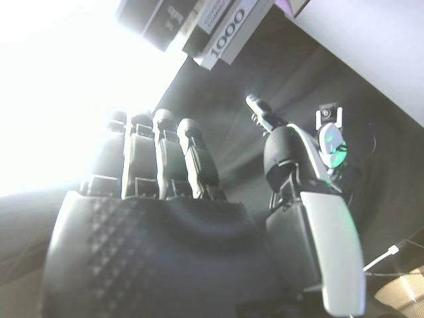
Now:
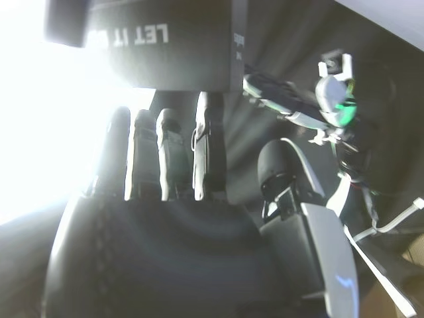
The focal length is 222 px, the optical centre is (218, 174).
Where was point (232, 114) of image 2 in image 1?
[225, 139]
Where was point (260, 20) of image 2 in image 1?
[266, 60]
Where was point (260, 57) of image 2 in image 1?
[260, 92]
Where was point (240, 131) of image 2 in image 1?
[230, 156]
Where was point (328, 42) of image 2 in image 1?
[322, 90]
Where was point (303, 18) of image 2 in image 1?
[303, 66]
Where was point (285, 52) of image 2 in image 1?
[283, 92]
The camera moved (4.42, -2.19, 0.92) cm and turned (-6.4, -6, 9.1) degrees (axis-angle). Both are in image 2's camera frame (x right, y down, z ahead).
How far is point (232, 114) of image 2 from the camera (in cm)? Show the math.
Same point in image 1: (225, 139)
Lens distortion: small
Without the rotation = (225, 139) rotated by (6.4, 6, -9.1) degrees = (241, 110)
Parallax in x = 241 − 232 = 9 px, too small to triangulate
Estimated depth ≈ 109.3 cm
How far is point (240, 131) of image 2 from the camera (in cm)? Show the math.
Same point in image 1: (230, 156)
Lens distortion: small
Without the rotation = (230, 156) rotated by (6.4, 6, -9.1) degrees = (249, 127)
Parallax in x = 249 − 240 = 9 px, too small to triangulate
Estimated depth ≈ 112.6 cm
